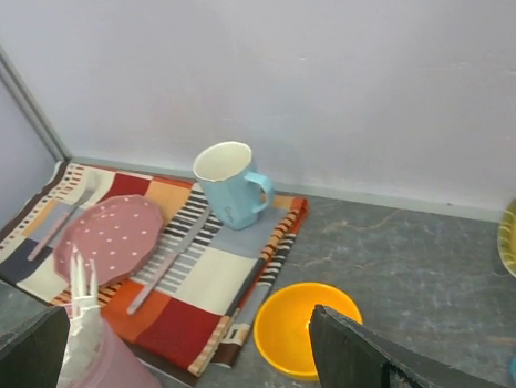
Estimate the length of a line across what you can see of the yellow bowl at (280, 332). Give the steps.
Real size ≈ 11.1 cm
Edges: (271, 365), (332, 287)
Apparent size = √((332 − 271)² + (365 − 287)²) = 99 px
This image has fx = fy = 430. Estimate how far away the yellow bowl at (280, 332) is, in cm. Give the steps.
Depth = focal length × real size ÷ apparent size = 430 × 11.1 ÷ 99 = 48.2 cm
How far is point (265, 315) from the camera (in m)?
0.48
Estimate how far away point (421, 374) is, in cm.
8.6
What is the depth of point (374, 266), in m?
0.54
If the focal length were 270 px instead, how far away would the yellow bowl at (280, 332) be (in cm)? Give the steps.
Depth = focal length × real size ÷ apparent size = 270 × 11.1 ÷ 99 = 30.3 cm
